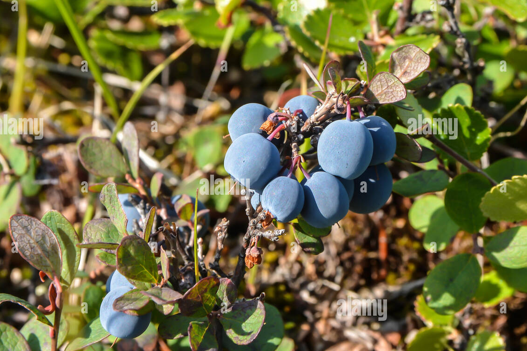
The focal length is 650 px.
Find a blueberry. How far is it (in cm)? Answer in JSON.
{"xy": [345, 149], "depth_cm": 11.1}
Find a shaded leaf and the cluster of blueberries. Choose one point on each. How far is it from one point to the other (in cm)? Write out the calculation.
Shaded leaf: pixel (36, 244), depth ≈ 12.6 cm
Cluster of blueberries: pixel (323, 182), depth ≈ 11.4 cm
Gap across the image ≈ 5.5 cm
Depth gap = 12.6 − 11.4 = 1.2 cm
Distance = √(gap across the image² + depth gap²) = √(5.5² + 1.2²) = 5.6 cm
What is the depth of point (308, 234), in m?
0.126
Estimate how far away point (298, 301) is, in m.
0.187
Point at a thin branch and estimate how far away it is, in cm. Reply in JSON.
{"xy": [460, 159], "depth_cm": 14.0}
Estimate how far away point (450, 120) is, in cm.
14.7
